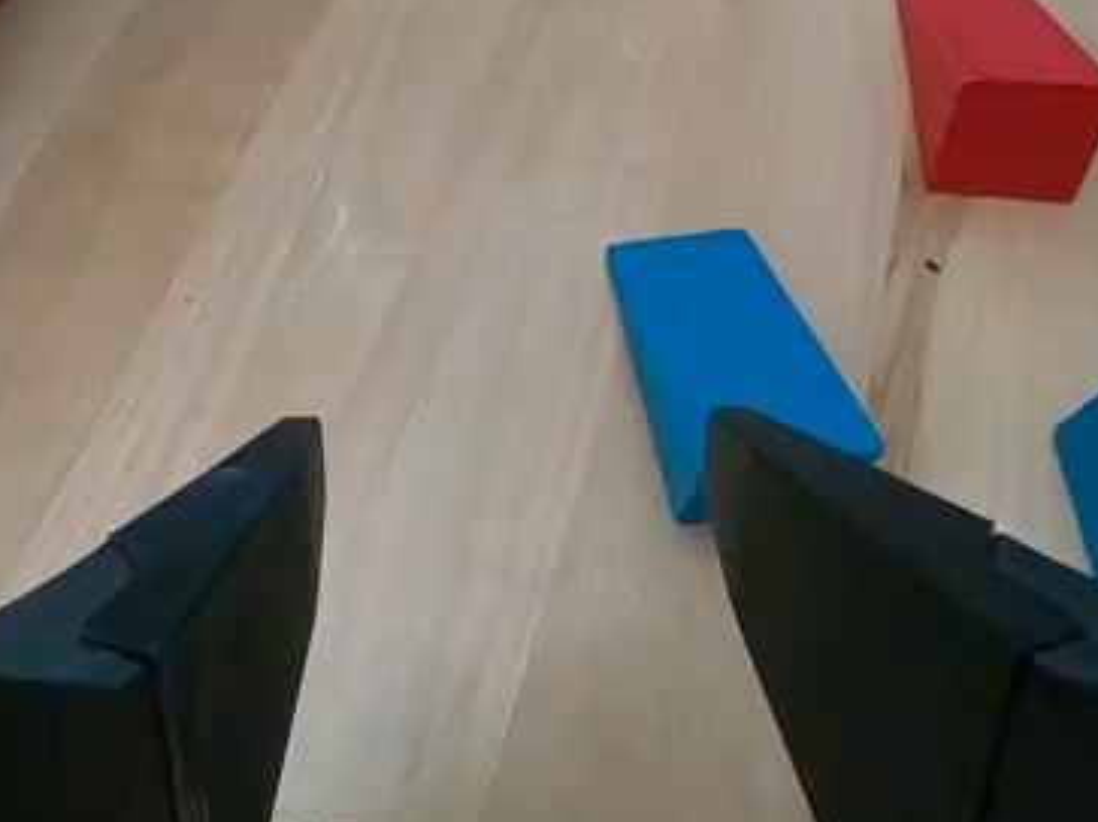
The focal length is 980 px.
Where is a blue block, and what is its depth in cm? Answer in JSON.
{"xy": [724, 349], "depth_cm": 17.9}
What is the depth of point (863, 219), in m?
0.206
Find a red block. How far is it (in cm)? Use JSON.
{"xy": [1014, 95], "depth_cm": 18.9}
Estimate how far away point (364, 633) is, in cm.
17.0
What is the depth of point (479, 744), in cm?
16.0
